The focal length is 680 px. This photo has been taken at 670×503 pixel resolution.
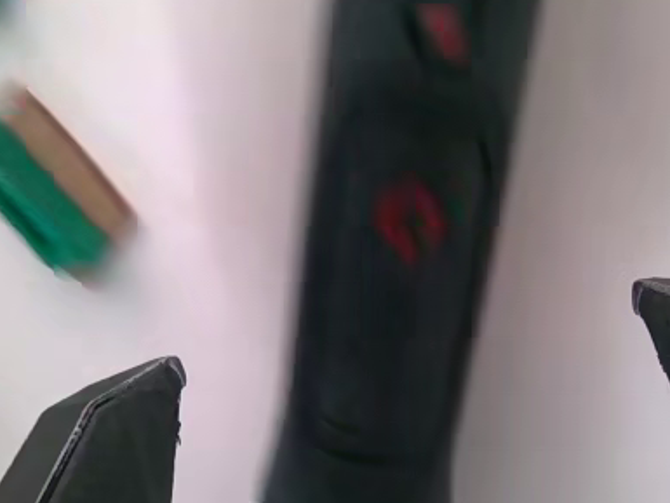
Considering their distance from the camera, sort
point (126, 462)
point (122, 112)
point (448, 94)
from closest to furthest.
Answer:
1. point (126, 462)
2. point (448, 94)
3. point (122, 112)

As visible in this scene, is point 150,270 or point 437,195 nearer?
point 437,195

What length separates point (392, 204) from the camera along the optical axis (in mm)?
114

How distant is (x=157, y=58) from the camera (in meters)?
0.159

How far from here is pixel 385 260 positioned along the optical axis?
4.46 inches

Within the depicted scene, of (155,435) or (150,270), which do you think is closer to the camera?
(155,435)

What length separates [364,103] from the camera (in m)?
0.116

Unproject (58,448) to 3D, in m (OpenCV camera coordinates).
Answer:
(-0.030, 0.021, 0.073)

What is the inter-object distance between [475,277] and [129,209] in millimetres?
95

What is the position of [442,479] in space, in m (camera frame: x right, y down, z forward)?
(0.021, 0.045, 0.129)

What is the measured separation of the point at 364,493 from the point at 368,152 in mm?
63

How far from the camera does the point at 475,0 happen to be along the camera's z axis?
3.97 inches

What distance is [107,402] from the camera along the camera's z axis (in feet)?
0.267

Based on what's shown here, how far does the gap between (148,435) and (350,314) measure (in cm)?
4.2

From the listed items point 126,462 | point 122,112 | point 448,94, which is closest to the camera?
point 126,462

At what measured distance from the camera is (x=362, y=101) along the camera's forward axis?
0.380ft

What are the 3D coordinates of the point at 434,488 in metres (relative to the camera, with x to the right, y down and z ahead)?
(0.019, 0.046, 0.128)

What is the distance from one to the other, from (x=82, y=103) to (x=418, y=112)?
9.8 centimetres

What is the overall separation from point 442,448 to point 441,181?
0.051 metres

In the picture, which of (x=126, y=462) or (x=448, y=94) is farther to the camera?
(x=448, y=94)

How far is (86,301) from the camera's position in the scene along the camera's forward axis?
0.189 metres

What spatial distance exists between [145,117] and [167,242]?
30 mm

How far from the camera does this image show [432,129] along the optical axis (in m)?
0.114
